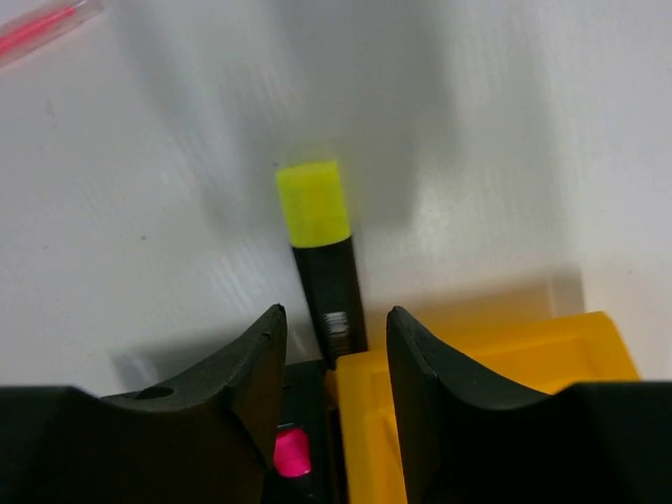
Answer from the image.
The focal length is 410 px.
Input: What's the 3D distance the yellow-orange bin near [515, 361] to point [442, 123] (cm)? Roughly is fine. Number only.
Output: 10
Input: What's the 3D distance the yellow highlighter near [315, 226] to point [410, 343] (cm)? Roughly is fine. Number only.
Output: 8
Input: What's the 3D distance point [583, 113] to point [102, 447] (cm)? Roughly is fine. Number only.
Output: 19
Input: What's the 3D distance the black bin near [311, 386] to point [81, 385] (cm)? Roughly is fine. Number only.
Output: 15
